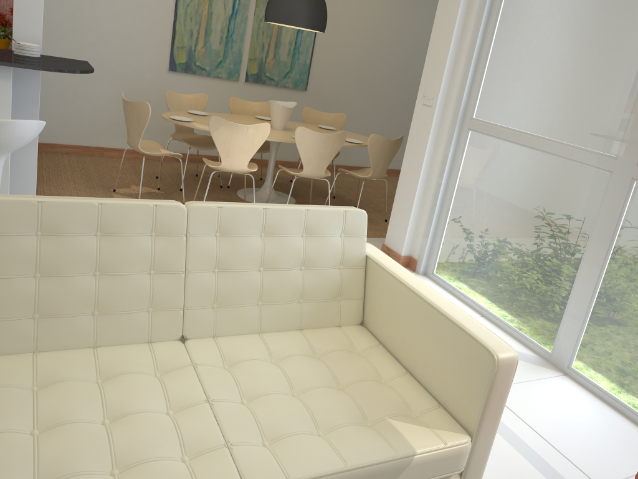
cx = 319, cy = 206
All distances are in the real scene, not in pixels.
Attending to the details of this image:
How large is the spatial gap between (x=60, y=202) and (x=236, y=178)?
4.46 metres

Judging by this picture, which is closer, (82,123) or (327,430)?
(327,430)

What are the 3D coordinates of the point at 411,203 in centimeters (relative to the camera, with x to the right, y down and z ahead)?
(73, -3, 432)

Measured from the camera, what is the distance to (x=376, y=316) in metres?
2.31

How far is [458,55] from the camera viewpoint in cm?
403

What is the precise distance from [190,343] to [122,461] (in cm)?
58

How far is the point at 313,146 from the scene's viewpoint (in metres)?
4.80

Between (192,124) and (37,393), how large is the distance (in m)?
3.49

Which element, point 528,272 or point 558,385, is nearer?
point 558,385

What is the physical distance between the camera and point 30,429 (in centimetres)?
150

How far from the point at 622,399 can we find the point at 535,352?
0.57m

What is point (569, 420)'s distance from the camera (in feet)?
9.09

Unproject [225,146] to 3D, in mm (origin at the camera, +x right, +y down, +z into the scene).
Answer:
(-767, -490, 4511)

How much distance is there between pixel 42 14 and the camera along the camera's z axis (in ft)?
11.0

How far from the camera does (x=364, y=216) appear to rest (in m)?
2.37

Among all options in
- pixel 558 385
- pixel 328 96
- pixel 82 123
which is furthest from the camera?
pixel 328 96

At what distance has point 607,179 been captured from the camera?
10.00ft

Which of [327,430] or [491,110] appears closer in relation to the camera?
[327,430]

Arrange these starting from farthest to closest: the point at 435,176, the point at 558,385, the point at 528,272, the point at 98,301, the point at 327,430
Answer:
the point at 435,176 → the point at 528,272 → the point at 558,385 → the point at 98,301 → the point at 327,430

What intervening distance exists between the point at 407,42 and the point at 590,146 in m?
4.68

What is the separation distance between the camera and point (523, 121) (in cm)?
357

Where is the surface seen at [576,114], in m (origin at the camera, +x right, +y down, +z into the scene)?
(1.51, -0.54, 3.23)

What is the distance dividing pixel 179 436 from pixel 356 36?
6249 mm
